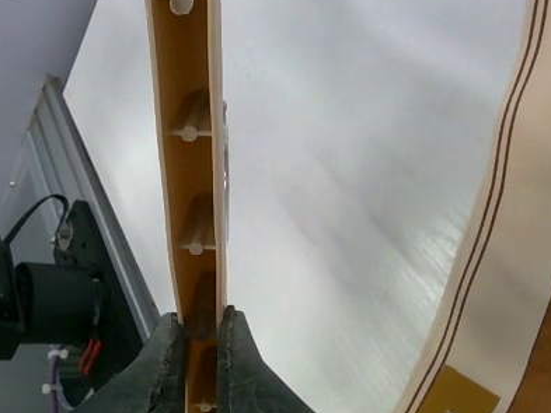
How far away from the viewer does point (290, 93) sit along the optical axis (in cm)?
30.4

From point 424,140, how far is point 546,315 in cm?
8.5

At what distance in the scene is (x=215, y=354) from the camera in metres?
0.10

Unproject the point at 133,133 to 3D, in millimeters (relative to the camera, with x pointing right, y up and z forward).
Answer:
(-111, 57, 433)

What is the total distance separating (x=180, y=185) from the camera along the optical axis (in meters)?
0.12

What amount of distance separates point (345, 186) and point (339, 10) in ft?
0.29

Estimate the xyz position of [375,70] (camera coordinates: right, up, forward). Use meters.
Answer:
(0.045, 0.061, 0.263)

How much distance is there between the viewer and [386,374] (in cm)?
23.3

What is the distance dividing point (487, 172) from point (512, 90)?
0.101 ft

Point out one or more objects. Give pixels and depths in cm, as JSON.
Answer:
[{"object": "tan waistband", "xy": [511, 207], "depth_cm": 20.5}, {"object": "bar", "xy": [181, 123], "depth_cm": 10.8}]

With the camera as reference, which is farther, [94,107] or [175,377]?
[94,107]

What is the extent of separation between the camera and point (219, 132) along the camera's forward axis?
107 millimetres

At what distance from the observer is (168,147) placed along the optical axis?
0.11 m

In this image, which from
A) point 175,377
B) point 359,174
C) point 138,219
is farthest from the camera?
point 138,219

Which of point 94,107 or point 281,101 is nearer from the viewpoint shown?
point 281,101

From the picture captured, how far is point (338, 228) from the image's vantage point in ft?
0.87

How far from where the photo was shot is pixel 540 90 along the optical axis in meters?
0.20

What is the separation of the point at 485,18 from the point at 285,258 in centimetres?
13.9
